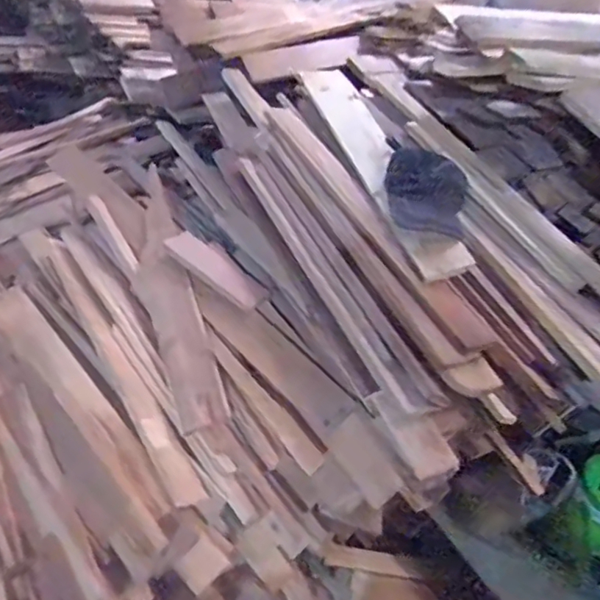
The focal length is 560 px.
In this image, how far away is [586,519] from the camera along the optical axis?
106.7 cm

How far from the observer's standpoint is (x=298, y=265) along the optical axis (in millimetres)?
1089

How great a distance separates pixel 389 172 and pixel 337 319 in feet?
1.075

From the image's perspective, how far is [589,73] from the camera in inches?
47.62

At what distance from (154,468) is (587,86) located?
3.823 ft

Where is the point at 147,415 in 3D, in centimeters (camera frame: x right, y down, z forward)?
(-28.7, 21.7, 105.0)

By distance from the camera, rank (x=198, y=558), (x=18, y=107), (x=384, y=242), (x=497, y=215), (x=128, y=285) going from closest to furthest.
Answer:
1. (x=198, y=558)
2. (x=384, y=242)
3. (x=497, y=215)
4. (x=128, y=285)
5. (x=18, y=107)

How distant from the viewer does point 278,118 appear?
4.143ft

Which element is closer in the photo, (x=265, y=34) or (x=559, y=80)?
(x=559, y=80)

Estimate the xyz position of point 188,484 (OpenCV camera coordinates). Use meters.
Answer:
(-0.199, 0.331, 0.998)

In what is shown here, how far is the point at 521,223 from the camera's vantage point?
44.47 inches

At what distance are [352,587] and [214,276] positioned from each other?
74.1cm

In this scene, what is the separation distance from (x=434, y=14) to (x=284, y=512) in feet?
4.083

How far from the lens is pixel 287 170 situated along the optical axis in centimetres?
119.5

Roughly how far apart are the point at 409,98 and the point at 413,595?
3.704 ft

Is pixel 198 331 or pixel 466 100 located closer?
pixel 198 331

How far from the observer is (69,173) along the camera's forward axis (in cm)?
141.4

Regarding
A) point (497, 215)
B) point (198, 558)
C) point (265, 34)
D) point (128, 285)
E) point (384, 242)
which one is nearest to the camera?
point (198, 558)

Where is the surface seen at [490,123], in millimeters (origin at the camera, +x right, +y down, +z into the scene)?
(456, -424, 1339)

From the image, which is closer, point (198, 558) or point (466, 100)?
point (198, 558)

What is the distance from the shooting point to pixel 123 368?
1.107 meters

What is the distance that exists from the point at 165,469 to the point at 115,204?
68.0 centimetres

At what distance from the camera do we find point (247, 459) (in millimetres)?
1058
